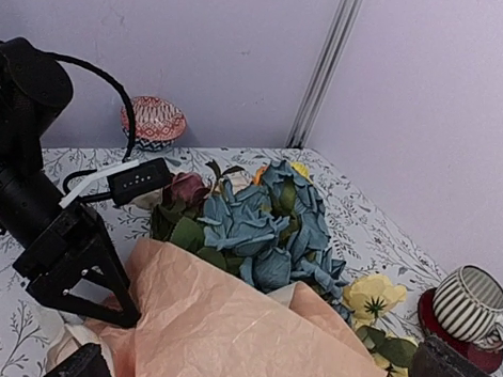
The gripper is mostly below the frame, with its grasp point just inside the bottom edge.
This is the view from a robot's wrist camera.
Determine the left-right offset of the crinkled peach-pink paper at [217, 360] from the fingertips. (Unit: meters) Return JSON. Positive means right. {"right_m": -0.027}
In the direction the fingers point, how far is the crinkled peach-pink paper ahead of the jaws, in meters? Return JSON. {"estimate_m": 0.086}
